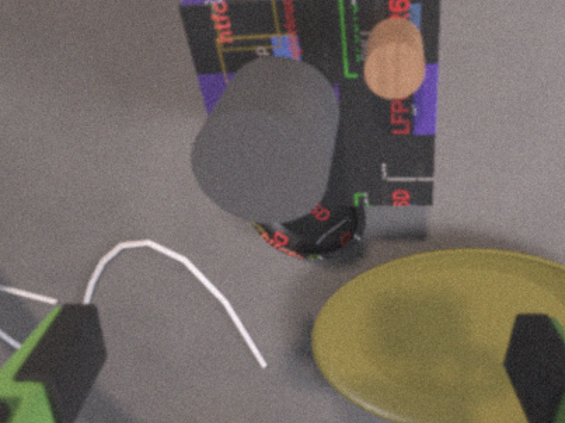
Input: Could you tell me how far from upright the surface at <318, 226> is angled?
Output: about 90°
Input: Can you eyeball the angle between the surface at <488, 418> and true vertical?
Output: about 64°
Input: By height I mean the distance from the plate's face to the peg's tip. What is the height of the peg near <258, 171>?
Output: about 1.6 inches
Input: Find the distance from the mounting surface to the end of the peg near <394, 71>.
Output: about 0.9 inches
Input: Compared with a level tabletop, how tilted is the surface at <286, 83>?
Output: about 90°
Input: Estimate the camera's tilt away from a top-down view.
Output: about 42°
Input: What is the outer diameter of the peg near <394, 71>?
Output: about 0.8 inches
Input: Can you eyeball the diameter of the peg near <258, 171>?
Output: about 1.8 inches
